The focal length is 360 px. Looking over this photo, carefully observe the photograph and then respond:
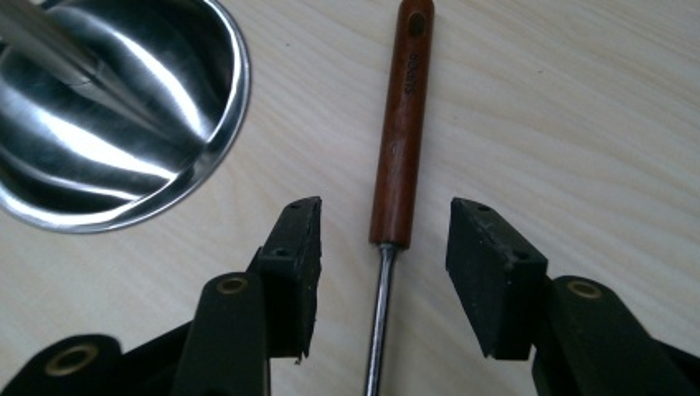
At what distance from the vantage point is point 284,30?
0.19 meters

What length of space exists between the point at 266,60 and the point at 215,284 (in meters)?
0.15

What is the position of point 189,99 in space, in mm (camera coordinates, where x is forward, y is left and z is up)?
(175, 78, 49)

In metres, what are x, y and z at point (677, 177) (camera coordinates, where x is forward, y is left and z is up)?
(0.157, -0.146, 0.010)

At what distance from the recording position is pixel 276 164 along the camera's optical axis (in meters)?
0.17

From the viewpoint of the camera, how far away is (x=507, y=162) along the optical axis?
6.46 inches

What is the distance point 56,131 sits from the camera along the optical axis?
173 millimetres

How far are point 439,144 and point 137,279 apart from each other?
0.15m

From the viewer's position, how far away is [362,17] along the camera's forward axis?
0.616 feet

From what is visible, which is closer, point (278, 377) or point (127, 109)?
point (278, 377)

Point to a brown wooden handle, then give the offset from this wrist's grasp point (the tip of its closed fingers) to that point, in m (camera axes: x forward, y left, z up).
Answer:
[402, 124], offset (0.043, -0.014, 0.041)

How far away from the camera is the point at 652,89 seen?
0.17 metres

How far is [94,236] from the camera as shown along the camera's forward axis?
0.17 metres

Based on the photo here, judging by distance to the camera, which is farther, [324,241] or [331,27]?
[331,27]

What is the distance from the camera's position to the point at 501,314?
72 millimetres

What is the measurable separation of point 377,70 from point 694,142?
0.15 m

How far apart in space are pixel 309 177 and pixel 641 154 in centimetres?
15.1
